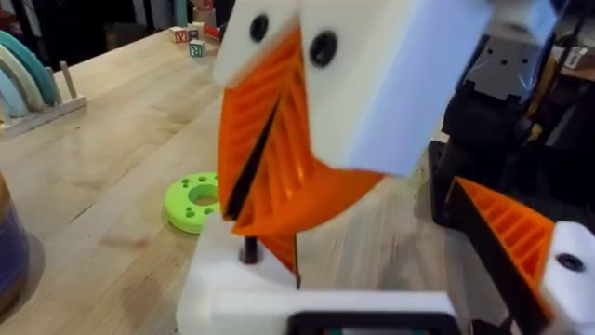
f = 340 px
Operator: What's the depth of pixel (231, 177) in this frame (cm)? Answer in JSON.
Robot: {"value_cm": 15.5}
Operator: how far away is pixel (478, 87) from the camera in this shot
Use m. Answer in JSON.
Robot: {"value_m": 0.381}
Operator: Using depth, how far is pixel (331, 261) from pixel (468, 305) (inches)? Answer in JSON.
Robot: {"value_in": 5.5}
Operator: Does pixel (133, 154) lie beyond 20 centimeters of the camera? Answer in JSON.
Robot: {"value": true}
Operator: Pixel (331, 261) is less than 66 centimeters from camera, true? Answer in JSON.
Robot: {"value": true}
